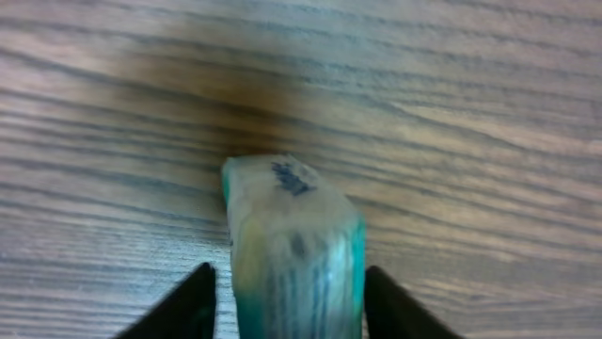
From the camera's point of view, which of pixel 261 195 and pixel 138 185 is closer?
pixel 261 195

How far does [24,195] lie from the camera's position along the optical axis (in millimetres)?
98

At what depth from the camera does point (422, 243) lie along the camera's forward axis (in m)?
0.122

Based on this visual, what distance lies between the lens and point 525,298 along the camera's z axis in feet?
0.447

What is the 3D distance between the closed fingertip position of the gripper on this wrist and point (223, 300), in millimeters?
40

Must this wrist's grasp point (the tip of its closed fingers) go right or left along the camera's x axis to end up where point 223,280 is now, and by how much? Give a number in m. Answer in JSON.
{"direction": "left", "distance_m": 0.028}

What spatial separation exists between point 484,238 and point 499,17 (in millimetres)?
84

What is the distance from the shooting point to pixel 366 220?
116 mm

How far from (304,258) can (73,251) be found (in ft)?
0.289

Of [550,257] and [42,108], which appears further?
[550,257]

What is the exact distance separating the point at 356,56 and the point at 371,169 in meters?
0.039

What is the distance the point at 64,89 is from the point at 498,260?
173 mm

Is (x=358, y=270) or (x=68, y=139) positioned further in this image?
(x=68, y=139)

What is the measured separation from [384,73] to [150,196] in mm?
90

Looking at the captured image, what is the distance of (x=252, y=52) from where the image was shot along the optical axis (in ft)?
0.316

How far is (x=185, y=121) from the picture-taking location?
0.324ft

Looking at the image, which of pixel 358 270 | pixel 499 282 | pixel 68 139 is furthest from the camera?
pixel 499 282

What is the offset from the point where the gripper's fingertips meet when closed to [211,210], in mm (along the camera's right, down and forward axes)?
(-30, -20, 13)

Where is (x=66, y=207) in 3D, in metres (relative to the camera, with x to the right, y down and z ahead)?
(-0.077, 0.013, 0.101)

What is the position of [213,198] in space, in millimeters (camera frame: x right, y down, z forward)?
(-29, 11, 106)

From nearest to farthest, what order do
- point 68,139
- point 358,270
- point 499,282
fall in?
1. point 358,270
2. point 68,139
3. point 499,282

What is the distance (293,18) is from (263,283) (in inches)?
3.07

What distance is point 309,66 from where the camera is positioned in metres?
0.099

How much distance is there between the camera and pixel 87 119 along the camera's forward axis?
95 millimetres

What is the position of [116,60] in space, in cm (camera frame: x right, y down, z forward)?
(-5.5, -3.3, 9.2)

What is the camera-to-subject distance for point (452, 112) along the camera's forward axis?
110 millimetres

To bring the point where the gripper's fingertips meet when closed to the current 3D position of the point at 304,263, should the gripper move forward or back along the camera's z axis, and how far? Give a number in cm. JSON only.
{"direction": "back", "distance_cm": 2.7}
